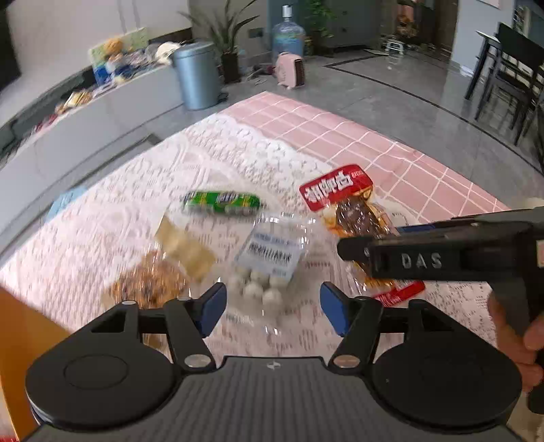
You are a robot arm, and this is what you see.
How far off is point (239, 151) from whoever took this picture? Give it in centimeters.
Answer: roughly 33.1 centimeters
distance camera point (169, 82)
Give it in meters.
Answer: roughly 1.266 meters
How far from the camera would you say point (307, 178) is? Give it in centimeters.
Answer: roughly 28.8 centimeters
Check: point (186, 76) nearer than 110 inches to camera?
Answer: yes
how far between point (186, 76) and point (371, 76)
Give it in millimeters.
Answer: roughly 1475 millimeters
